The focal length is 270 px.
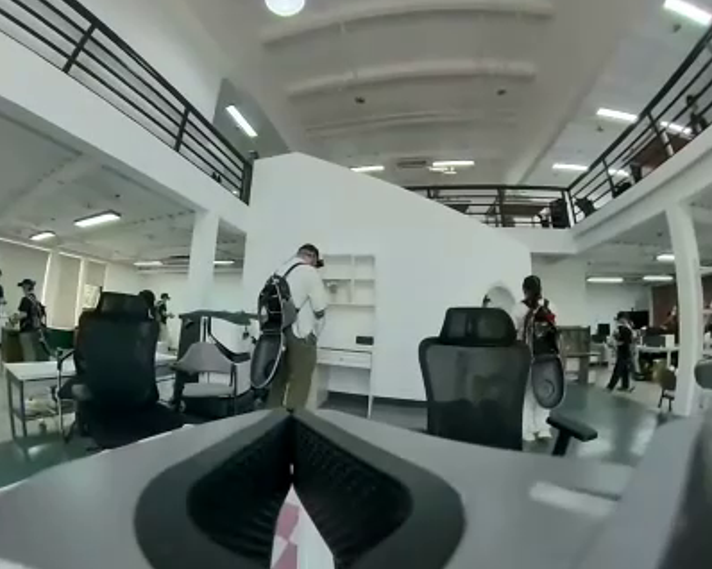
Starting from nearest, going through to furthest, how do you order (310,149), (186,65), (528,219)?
1. (186,65)
2. (528,219)
3. (310,149)

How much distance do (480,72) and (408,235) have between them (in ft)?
15.59

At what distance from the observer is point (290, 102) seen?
598.3cm

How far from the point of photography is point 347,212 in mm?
3783

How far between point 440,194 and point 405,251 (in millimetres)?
2996

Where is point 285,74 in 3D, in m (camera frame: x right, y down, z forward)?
(-1.411, -4.916, 5.173)

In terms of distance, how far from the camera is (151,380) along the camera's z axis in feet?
4.31

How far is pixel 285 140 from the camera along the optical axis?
19.377 feet

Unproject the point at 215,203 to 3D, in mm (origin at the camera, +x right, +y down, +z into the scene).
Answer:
(-1904, -1151, 3298)

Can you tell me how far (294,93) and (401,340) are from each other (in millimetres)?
6183

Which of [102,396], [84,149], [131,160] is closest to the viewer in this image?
[102,396]

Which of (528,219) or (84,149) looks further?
(528,219)

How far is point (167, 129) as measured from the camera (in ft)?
8.20

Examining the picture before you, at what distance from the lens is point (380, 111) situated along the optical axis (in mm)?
6454

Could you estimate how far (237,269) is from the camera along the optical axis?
567.7cm

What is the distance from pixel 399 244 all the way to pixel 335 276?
3.149 ft

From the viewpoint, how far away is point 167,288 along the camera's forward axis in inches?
207.21

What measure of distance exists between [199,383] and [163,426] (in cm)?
99.4

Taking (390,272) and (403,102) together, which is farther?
(403,102)

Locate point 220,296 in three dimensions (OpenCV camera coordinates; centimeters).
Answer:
(-303.3, 27.2, 558.2)

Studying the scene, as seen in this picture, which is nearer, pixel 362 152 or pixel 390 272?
pixel 390 272

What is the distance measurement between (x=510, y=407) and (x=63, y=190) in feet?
17.04

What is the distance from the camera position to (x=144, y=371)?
4.240 ft
